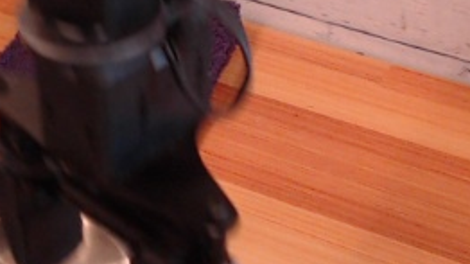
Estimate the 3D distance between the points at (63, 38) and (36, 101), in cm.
5.8
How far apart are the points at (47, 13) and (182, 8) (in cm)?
3.8
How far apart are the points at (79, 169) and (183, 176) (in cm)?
3.0
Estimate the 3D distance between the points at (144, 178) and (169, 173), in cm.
0.7
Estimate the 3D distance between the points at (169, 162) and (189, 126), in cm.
1.8
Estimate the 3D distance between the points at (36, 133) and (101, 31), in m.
0.057
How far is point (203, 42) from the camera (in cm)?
31.5
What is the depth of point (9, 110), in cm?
33.6
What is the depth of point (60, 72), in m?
0.299
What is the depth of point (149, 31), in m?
0.285
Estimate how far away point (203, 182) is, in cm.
30.8
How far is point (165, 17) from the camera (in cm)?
29.7
